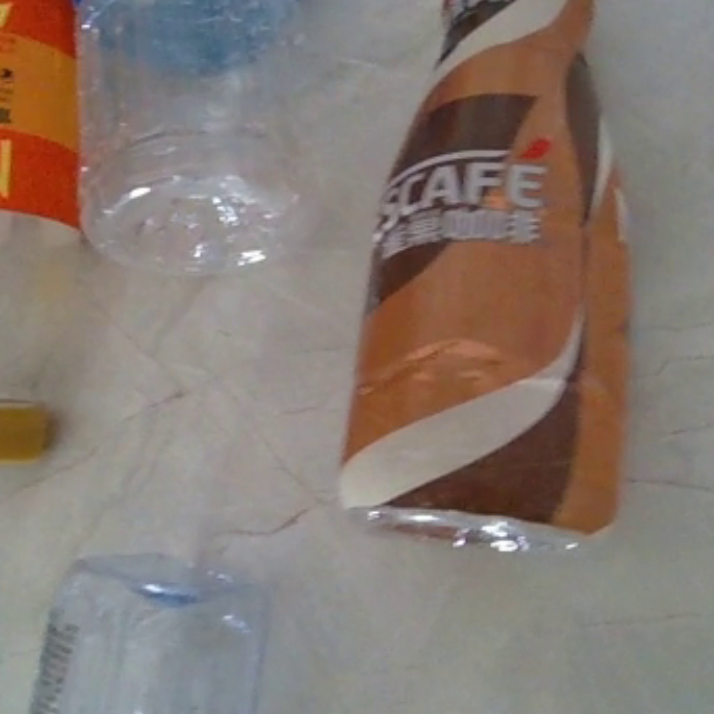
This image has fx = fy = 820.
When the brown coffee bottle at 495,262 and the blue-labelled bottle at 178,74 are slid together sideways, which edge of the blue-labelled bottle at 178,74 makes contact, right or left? right
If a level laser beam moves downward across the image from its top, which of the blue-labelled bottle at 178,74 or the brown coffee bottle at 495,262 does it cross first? the blue-labelled bottle
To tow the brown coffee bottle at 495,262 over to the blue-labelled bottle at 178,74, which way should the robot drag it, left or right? left
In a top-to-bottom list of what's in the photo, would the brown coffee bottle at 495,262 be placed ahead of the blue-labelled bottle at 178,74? no
